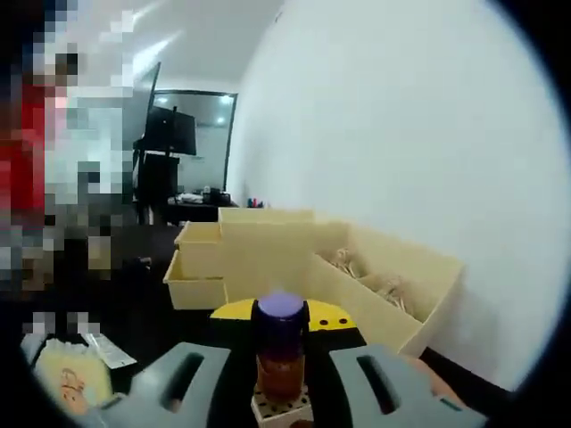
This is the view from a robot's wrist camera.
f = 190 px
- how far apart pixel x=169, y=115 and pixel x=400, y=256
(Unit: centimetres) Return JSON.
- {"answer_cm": 145.9}
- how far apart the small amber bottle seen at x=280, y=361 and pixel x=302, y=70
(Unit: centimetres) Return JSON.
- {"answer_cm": 75.7}
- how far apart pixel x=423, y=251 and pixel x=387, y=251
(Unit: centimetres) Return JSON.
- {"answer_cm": 5.8}
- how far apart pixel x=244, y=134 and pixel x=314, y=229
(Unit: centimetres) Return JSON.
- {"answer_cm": 143.9}
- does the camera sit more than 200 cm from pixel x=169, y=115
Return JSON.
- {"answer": false}
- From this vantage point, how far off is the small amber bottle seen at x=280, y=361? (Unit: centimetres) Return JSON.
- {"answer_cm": 9.0}
